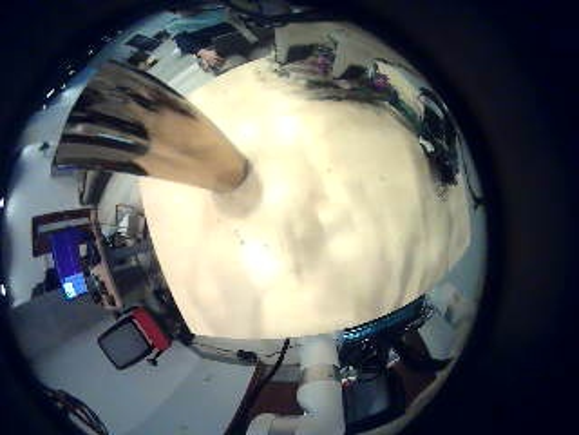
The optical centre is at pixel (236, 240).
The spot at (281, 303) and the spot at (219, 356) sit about 182.9 cm from each other.
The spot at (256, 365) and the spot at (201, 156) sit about 191.5 cm from each other.
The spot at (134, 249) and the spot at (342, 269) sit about 126.4 cm from each other.
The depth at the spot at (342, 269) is 22.4 cm.
